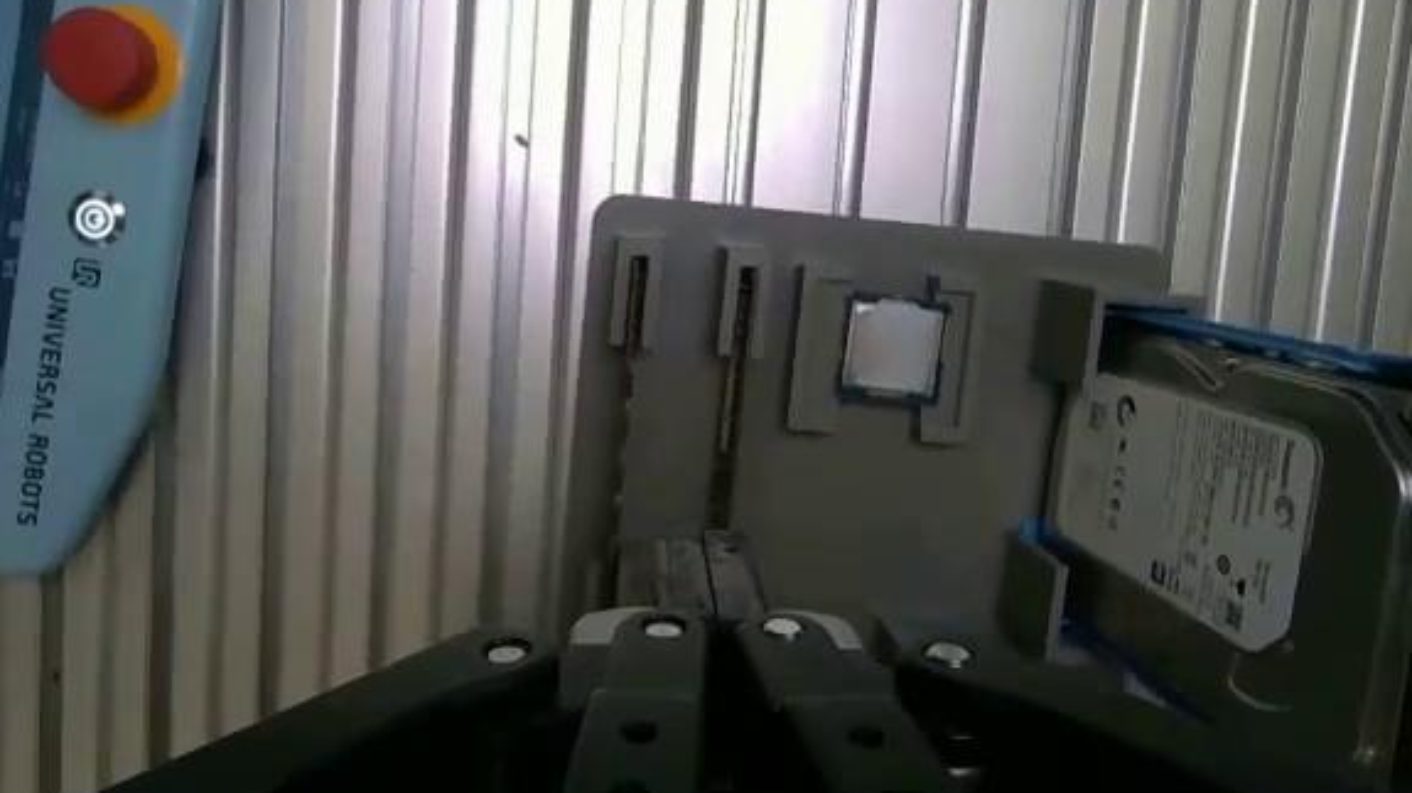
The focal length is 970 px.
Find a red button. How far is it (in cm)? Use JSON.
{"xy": [99, 57], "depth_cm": 28.2}
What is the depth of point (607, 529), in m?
0.346
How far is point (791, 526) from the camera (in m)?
0.348
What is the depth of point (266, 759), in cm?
8.6
